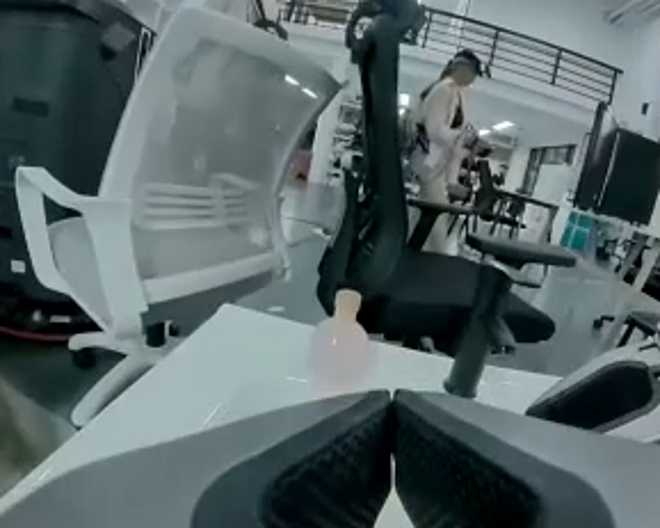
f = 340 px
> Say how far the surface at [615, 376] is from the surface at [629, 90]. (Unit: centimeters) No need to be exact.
approx. 685 centimeters
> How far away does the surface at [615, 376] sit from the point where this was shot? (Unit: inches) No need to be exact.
approx. 8 inches
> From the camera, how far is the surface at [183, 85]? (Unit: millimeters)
approx. 482 millimeters
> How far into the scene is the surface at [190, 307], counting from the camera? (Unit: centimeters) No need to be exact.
approx. 66 centimeters
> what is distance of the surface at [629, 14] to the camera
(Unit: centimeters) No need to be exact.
approx. 355 centimeters
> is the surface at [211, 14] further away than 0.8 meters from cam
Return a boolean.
false
